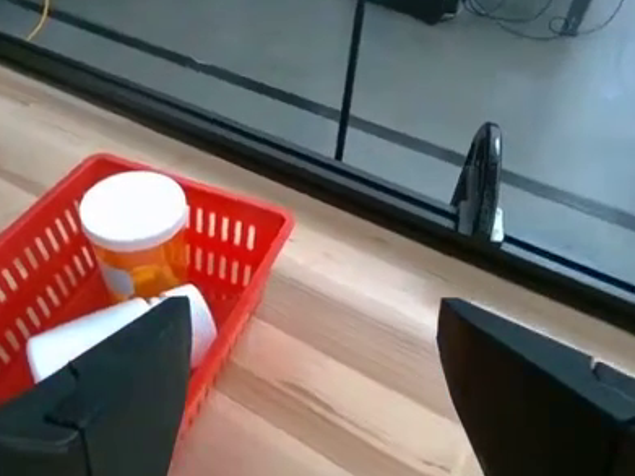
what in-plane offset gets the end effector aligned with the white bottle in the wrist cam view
left by 9.5 centimetres, then down by 6.0 centimetres
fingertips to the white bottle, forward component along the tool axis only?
8.0 centimetres
